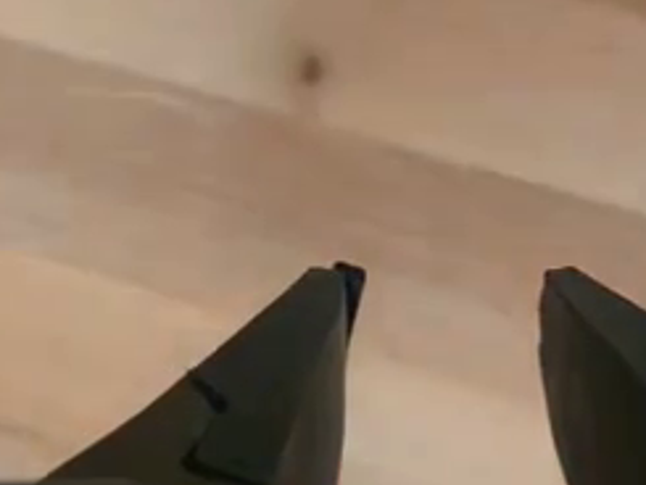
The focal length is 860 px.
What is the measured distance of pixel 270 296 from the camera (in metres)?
0.174

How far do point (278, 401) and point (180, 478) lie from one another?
0.013m

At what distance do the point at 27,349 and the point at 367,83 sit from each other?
3.89 inches

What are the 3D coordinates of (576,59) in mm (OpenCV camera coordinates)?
(43, -31, 142)

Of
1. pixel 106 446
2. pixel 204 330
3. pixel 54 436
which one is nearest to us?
pixel 106 446

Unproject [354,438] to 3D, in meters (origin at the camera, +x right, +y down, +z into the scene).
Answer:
(0.007, 0.041, 0.187)

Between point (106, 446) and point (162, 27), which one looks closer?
point (106, 446)

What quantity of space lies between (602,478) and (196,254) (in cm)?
10.5

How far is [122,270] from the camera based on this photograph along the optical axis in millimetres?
179

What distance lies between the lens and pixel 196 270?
17.5 centimetres

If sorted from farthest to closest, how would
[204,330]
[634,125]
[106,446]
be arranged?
[204,330] > [634,125] > [106,446]

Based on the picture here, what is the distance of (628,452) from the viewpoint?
3.06 inches

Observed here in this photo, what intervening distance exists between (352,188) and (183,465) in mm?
102

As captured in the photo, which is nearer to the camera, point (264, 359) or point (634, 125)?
point (264, 359)

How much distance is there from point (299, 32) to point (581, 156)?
0.055 m

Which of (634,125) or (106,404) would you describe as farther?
(106,404)

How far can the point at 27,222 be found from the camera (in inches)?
7.11

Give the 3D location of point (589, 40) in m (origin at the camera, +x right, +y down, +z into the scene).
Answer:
(0.045, -0.034, 0.141)

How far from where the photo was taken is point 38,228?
18.1 cm

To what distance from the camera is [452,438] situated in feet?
0.590

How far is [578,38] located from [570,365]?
0.232 ft

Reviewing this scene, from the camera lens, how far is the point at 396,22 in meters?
0.147

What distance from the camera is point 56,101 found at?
168 mm
